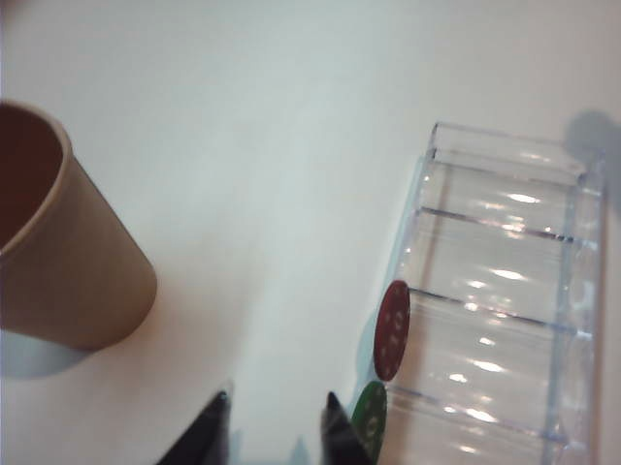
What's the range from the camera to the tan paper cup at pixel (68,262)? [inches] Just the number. 5.5
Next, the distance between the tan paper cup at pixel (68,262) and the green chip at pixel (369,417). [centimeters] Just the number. 11.0
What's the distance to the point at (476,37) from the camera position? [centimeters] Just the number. 27.2
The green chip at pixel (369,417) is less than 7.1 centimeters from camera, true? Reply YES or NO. NO
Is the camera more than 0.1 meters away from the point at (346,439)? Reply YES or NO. NO
